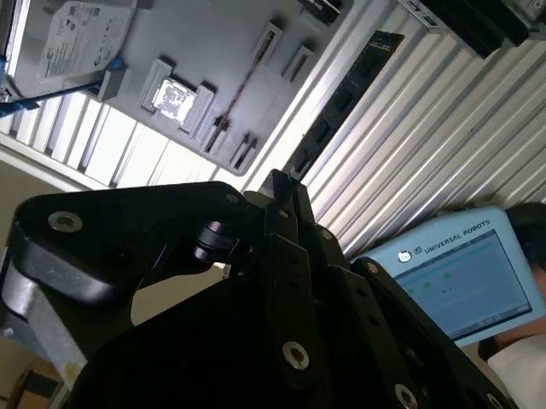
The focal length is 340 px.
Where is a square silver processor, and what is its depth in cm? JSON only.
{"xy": [173, 100], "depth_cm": 34.2}
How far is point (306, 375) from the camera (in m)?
0.060
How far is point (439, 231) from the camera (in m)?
0.394
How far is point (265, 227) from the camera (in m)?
0.105
